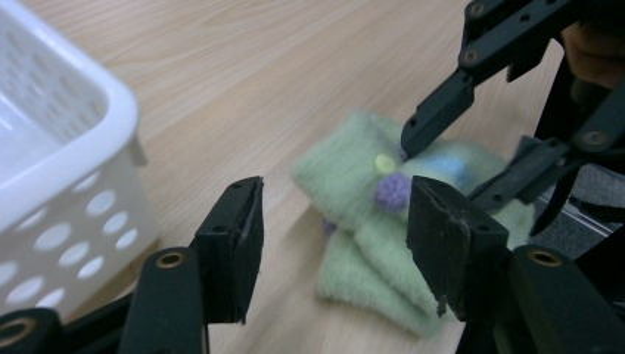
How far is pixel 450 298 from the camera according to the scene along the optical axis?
0.073m

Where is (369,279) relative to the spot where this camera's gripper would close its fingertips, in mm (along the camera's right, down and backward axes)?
(15, 37, -25)

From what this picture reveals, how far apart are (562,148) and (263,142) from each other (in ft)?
0.470

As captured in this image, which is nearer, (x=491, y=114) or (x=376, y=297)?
(x=376, y=297)

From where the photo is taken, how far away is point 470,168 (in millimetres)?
125

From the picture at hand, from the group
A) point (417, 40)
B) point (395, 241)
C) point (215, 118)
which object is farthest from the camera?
point (417, 40)

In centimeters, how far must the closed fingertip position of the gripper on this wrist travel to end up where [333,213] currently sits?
2.2

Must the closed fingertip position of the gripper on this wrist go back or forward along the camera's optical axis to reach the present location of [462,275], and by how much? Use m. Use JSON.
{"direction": "back", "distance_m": 0.046}

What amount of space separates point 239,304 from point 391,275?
0.258 feet

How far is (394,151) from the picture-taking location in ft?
0.480

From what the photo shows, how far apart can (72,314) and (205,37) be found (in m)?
0.196

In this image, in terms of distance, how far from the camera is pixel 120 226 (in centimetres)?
11.5

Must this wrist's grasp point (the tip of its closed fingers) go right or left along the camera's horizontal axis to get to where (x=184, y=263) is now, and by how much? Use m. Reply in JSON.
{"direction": "left", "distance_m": 0.035}

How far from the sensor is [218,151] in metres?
0.183

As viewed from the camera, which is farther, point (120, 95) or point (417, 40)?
point (417, 40)

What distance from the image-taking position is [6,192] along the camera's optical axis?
0.066 meters

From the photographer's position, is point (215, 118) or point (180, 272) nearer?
point (180, 272)

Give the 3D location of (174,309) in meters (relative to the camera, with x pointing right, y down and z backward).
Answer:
(-0.023, 0.022, -0.052)

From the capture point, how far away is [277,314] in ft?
0.458

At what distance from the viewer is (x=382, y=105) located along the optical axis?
231 millimetres

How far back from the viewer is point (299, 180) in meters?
0.138

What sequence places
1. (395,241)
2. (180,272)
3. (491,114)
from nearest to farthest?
(180,272)
(395,241)
(491,114)

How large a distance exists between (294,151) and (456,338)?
0.419ft

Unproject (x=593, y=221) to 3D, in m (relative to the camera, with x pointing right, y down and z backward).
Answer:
(0.912, 0.145, -1.031)

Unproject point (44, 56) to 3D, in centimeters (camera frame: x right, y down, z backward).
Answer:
(-8.3, -3.8, -9.9)

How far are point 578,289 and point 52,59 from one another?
0.142 metres
